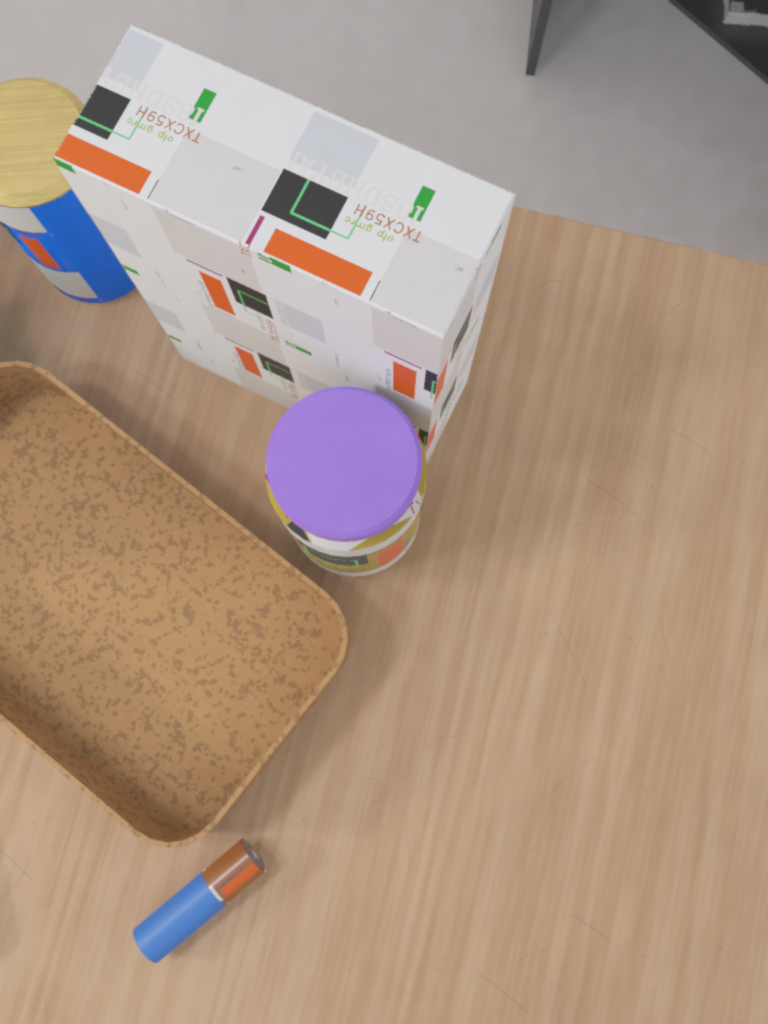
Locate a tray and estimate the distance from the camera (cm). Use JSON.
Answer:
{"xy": [143, 621], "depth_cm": 51.1}

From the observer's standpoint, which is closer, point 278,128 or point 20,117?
point 278,128

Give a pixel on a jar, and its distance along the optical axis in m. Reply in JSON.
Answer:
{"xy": [347, 479], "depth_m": 0.394}

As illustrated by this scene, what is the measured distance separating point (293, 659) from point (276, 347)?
174 mm

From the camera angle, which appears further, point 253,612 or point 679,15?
point 679,15

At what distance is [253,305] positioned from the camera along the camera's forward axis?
384 mm

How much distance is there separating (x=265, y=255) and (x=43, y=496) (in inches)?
10.29

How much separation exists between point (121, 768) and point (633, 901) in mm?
278

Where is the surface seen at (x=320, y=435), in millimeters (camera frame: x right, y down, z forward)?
(-27, -32, 397)

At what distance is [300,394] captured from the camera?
19.33 inches

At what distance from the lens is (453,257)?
32.3 cm

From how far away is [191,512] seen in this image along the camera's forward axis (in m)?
0.52

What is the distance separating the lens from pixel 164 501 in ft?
1.72

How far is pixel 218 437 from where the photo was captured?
0.53 metres

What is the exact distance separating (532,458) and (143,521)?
22.1 centimetres

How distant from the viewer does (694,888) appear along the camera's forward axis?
490 millimetres

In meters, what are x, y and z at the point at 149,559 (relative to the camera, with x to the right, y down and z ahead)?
(-0.129, 0.026, 0.517)

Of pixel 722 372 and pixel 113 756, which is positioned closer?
pixel 113 756

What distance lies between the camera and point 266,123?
0.33 m
